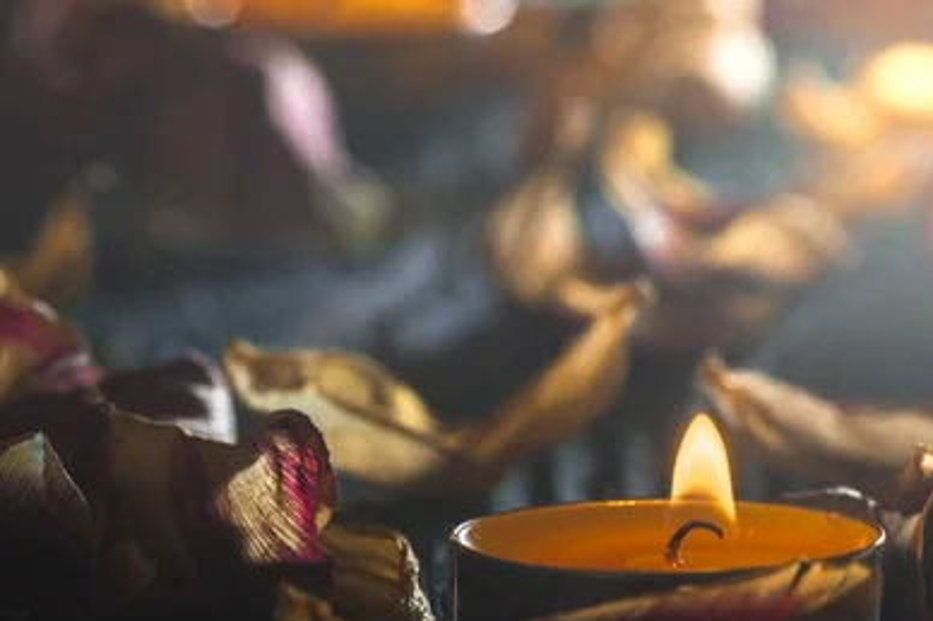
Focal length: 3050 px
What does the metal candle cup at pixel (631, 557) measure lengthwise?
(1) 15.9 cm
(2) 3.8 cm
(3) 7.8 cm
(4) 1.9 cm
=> 2
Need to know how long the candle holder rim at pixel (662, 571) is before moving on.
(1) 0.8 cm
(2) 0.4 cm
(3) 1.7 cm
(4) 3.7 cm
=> 4
